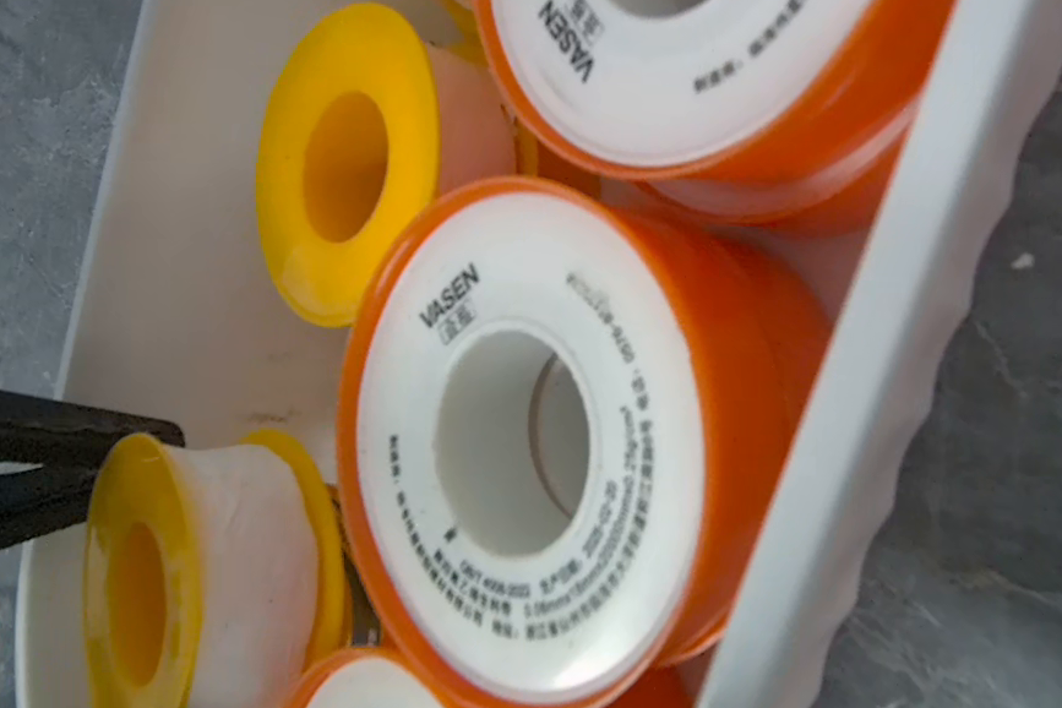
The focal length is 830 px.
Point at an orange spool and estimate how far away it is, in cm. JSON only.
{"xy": [586, 353], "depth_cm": 11.1}
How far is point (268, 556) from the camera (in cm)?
14.8
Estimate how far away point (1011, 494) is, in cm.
12.8
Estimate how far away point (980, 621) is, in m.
0.129
